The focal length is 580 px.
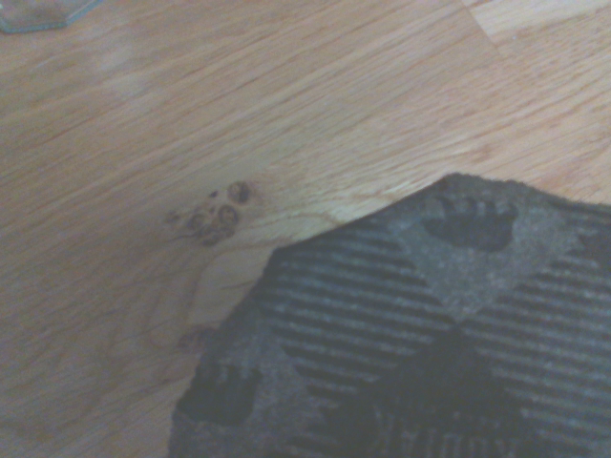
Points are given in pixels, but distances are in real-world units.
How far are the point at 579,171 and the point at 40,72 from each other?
0.639 feet

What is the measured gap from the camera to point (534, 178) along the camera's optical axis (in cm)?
19.6

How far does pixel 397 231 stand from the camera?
10.5 centimetres

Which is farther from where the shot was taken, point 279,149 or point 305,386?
point 279,149

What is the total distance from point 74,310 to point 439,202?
0.421ft

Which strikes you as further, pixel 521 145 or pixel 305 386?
pixel 521 145

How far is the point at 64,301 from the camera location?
186mm

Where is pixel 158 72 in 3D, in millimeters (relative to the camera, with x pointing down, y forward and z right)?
(-56, 215, -55)

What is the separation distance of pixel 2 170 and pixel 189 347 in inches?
3.62

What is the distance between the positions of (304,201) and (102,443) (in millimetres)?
96

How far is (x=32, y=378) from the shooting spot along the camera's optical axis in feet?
0.583

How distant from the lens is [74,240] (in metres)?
0.193

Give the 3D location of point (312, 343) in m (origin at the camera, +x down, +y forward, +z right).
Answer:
(0.020, 0.098, 0.001)

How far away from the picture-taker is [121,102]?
0.691 feet

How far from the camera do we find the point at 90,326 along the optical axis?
18.3 cm

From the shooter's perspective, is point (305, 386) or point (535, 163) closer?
point (305, 386)

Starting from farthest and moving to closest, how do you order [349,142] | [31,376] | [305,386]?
[349,142] > [31,376] > [305,386]

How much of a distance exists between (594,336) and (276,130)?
13.4cm

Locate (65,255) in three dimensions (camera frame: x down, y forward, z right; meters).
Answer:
(0.010, 0.191, -0.079)

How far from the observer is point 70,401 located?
17.5cm

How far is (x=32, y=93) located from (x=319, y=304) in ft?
0.537

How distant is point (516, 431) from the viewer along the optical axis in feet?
0.299

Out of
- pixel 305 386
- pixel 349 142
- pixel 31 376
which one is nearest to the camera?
pixel 305 386
